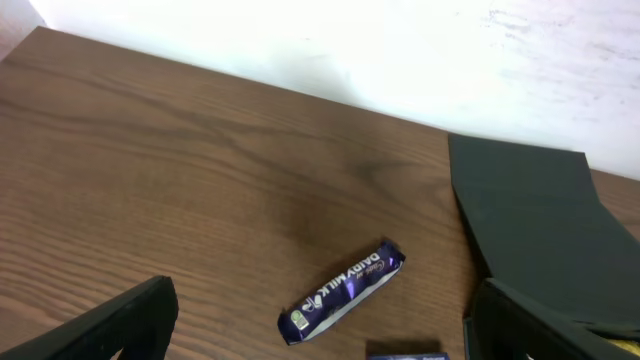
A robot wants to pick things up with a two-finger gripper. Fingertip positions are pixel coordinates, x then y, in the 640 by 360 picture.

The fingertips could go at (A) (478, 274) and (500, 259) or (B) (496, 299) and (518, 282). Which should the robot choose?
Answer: A

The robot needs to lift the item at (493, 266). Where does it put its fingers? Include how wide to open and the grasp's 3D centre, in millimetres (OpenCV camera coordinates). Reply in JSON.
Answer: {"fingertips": [[477, 269], [501, 261]], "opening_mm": 33, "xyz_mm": [190, 98, 369]}

